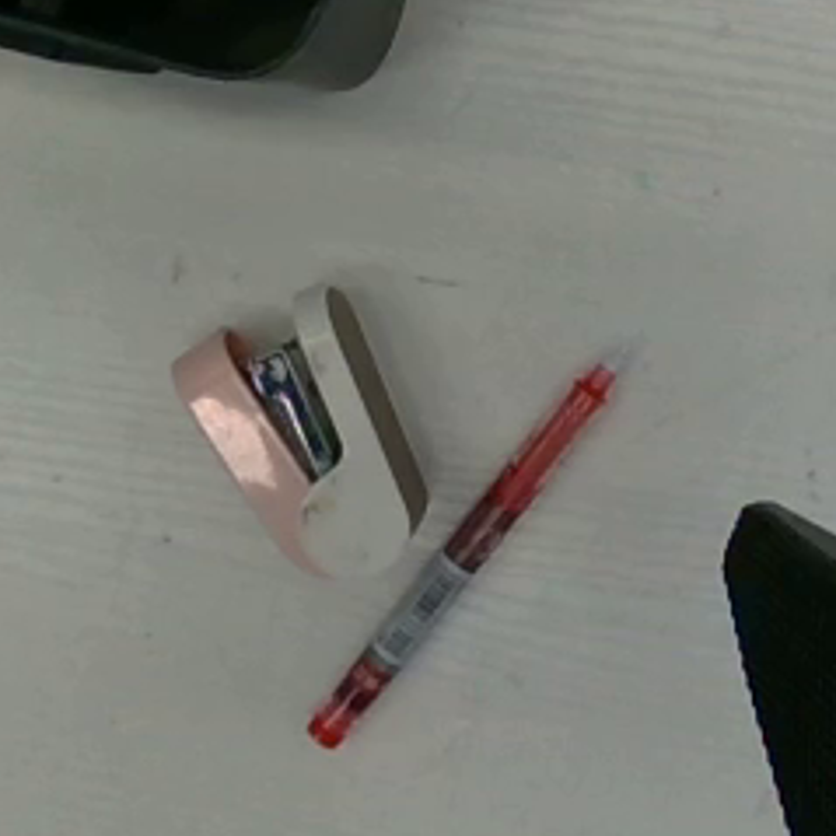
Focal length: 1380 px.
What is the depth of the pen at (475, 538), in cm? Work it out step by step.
Physical span: about 12.0 cm
Opposite edges: (316, 740), (620, 356)
Apparent span = sqrt((620 - 316)^2 + (740 - 356)^2) = 490 px
Depth = focal length * physical span / apparent span = 1380 * 12.0 / 490 = 33.8 cm
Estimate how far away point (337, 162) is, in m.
0.327
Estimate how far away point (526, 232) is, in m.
0.321
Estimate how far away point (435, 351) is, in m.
0.328
